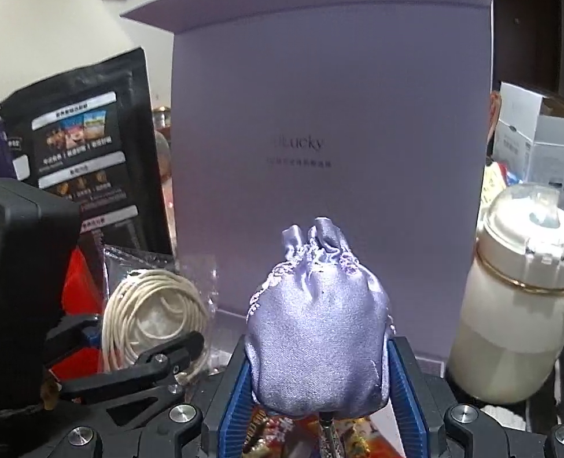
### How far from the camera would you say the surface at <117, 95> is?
Around 27.0 cm.

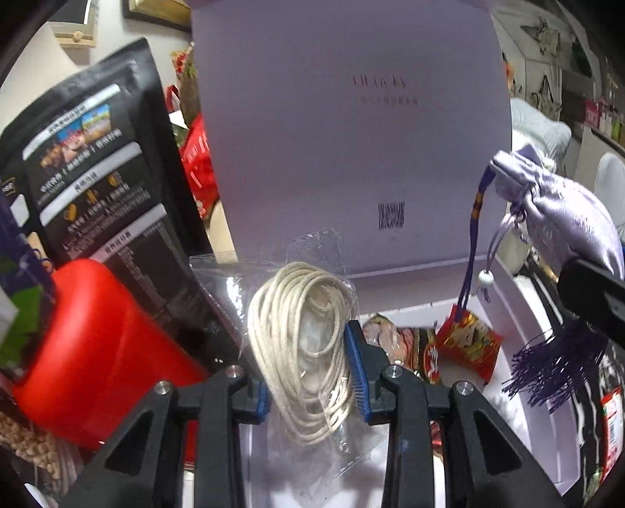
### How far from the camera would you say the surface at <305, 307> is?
Around 9.2 cm.

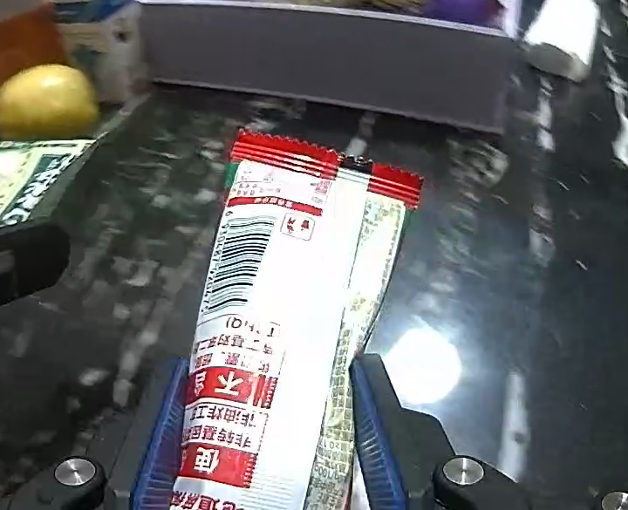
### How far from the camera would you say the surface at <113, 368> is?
Around 19.0 cm.

